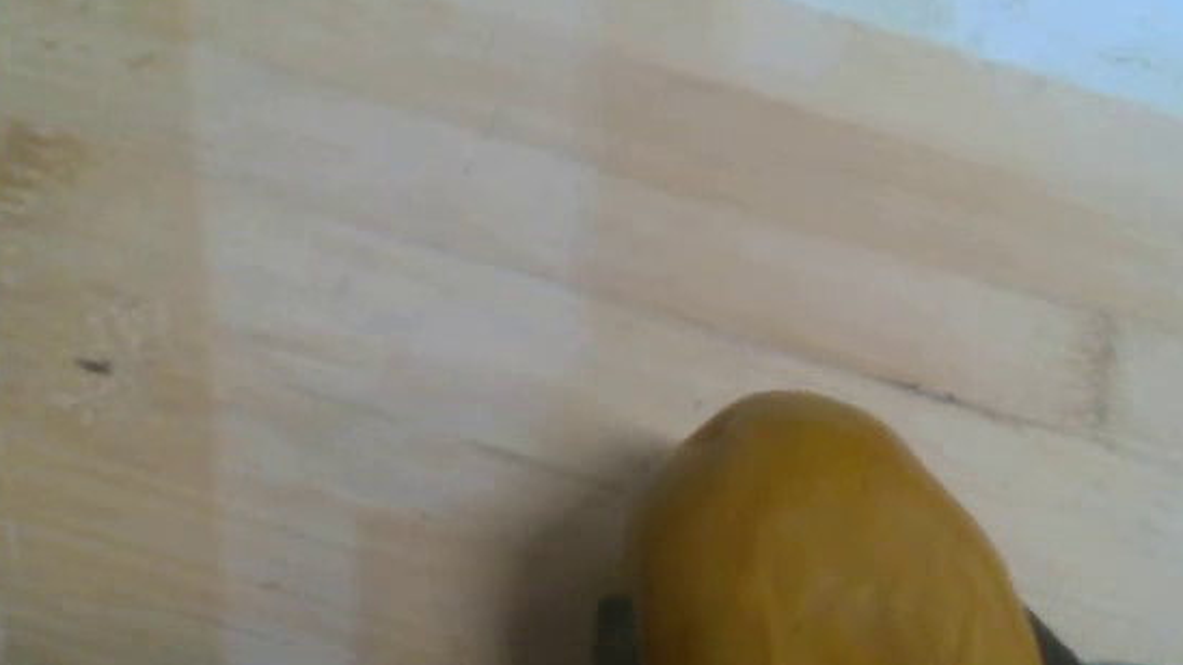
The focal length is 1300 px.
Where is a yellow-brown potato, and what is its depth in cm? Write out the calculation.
Location: (838, 653)
Endpoints: (642, 660), (1020, 602)
Size in the image = sqrt((1020 - 642)**2 + (660 - 602)**2) = 382 px
Actual size ~ 4.3 cm
Depth = focal length * actual size / size in the image = 1300 * 4.3 / 382 = 14.6 cm
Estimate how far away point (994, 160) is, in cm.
23.6
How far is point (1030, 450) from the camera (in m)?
0.224
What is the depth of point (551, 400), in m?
0.216
